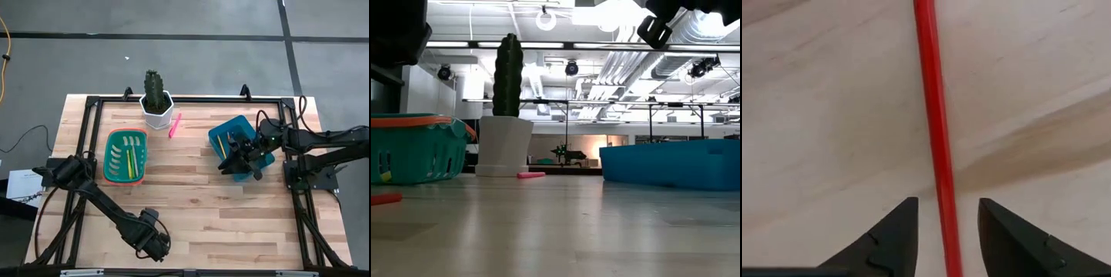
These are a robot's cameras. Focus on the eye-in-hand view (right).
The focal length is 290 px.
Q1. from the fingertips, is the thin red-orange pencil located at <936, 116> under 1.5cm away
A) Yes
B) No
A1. B) No

